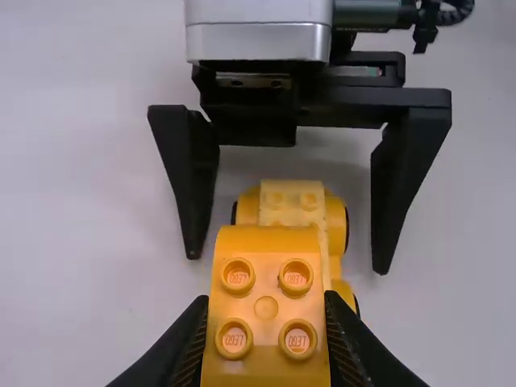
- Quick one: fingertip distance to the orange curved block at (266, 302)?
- 1.2 cm.
